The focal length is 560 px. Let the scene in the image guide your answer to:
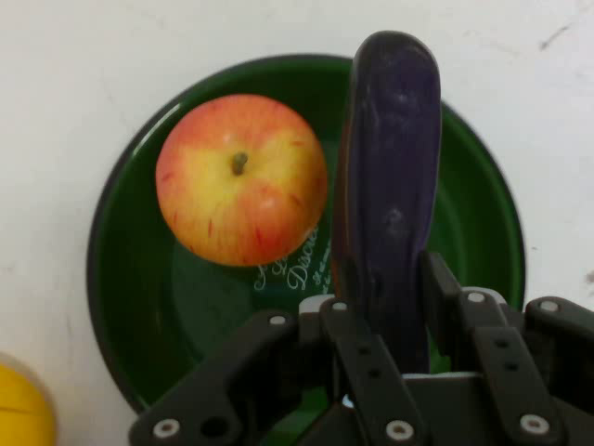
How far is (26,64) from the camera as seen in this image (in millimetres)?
349

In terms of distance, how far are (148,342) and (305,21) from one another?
0.212 metres

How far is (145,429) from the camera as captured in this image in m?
0.104

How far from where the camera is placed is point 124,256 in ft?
0.998

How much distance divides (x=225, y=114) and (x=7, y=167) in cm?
16.2

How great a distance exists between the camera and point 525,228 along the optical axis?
1.054 ft

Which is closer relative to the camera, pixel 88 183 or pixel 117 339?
pixel 117 339

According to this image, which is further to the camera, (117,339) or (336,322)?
(117,339)

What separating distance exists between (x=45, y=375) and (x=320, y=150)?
195mm

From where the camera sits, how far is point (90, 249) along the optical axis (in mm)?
294

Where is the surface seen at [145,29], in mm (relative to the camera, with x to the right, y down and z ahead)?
(-95, -120, 352)

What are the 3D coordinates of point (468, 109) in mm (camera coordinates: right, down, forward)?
(101, -67, 335)

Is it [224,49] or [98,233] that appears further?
[224,49]

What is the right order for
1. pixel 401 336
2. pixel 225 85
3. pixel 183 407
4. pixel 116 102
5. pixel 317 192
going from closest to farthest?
pixel 183 407
pixel 401 336
pixel 317 192
pixel 225 85
pixel 116 102

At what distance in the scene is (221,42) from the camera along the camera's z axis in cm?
34.8

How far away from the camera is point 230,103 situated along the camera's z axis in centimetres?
25.7

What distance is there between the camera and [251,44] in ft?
1.139

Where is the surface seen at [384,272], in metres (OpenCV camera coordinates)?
(0.029, 0.017, 0.188)

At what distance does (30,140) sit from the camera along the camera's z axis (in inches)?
13.32

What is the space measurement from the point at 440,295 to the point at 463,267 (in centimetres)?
14.7

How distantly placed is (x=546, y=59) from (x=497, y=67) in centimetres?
3.0

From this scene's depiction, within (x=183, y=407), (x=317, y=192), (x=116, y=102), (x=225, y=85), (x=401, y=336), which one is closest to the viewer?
(x=183, y=407)

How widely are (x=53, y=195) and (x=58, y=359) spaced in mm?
94
